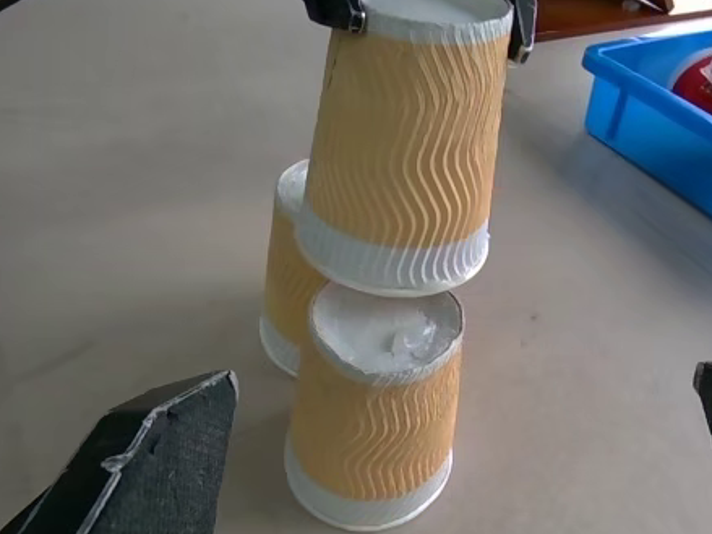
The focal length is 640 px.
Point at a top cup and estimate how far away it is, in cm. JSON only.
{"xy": [393, 219], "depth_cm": 19.5}
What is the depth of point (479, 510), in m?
0.265
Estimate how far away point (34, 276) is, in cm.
32.4
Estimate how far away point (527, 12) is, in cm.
21.5
